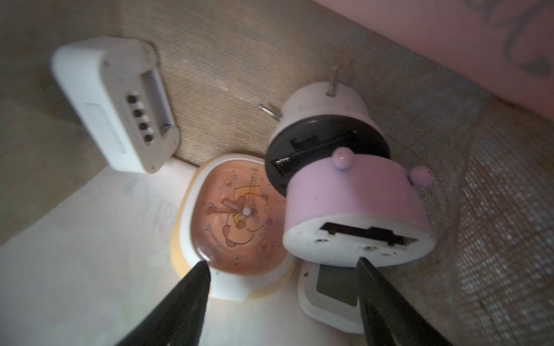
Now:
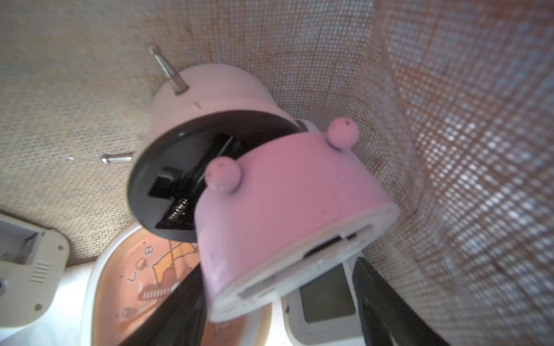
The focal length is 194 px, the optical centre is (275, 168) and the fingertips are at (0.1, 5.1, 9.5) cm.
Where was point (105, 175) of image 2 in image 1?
[232, 112]
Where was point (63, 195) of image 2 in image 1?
[202, 110]
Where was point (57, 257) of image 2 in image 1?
[171, 146]
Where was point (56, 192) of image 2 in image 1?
[201, 106]
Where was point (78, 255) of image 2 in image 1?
[178, 152]
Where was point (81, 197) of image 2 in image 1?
[209, 117]
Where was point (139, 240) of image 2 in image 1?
[232, 167]
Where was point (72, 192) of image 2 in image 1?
[208, 111]
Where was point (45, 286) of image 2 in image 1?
[162, 157]
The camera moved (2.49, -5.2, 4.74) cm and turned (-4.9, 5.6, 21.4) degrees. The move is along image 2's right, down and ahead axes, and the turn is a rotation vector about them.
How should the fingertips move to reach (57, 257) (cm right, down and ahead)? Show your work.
Same point in image 1: (171, 146)
Lens distortion: small, but non-square pixels can throw off triangulation
Depth by eye ≈ 13.2 cm
Right of the camera ≈ -14.9 cm
Down from the camera ≈ 5.7 cm
From the fingertips = (right, down, depth) - fingertips = (-14.9, 5.7, 13.2) - (0.1, 5.1, 9.5) = (-15.0, 0.6, 3.7) cm
Between the fingers? no
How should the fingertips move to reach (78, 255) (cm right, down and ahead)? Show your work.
Same point in image 1: (178, 152)
Lens distortion: small, but non-square pixels can throw off triangulation
Depth by eye ≈ 15.1 cm
Right of the camera ≈ -15.4 cm
Down from the camera ≈ 6.3 cm
From the fingertips = (right, down, depth) - fingertips = (-15.4, 6.3, 15.1) - (0.1, 5.1, 9.5) = (-15.5, 1.2, 5.6) cm
Between the fingers? no
